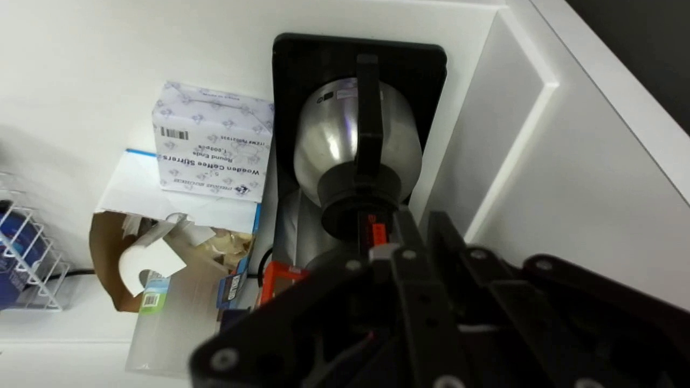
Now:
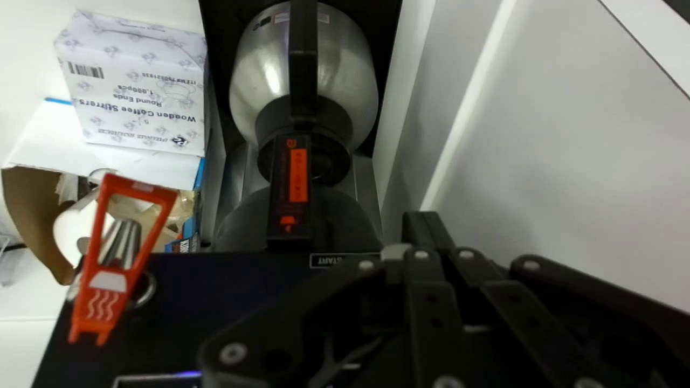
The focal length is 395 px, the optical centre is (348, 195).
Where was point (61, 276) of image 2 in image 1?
[118, 302]
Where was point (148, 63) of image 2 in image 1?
[227, 128]
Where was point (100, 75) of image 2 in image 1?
[185, 137]
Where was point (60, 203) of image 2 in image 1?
[123, 237]
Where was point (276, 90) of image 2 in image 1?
[338, 157]
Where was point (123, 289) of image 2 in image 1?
hidden
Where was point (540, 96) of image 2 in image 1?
[572, 180]
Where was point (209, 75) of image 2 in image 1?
[273, 136]
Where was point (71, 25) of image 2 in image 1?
[164, 95]
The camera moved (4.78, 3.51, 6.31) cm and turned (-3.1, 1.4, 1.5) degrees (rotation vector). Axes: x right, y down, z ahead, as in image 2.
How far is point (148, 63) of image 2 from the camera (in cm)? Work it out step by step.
Match in image 1: (227, 128)
Lens distortion: small
Corrected for the turn = (227, 128) rotated by (3.1, -1.4, -1.5) degrees = (213, 109)
Disparity in x = 213 - 148 = 65 px
Pixels from centre = 213 - 348 = -135 px
Depth = (focal length × move right - pixels from centre × move ahead) / disparity = (395 × 4.78 - (-135) × 6.31) / 65 = (1888.1 - (-851.85)) / 65 = 2739.95 / 65 = 42.2 cm
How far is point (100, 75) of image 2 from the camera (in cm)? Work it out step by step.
Match in image 1: (185, 137)
Lens distortion: small
Corrected for the turn = (185, 137) rotated by (3.1, -1.4, -1.5) degrees = (170, 119)
Disparity in x = 170 - 100 = 70 px
Pixels from centre = 170 - 348 = -178 px
Depth = (focal length × move right - pixels from centre × move ahead) / disparity = (395 × 4.78 - (-178) × 6.31) / 70 = (1888.1 - (-1123.18)) / 70 = 3011.28 / 70 = 43.0 cm
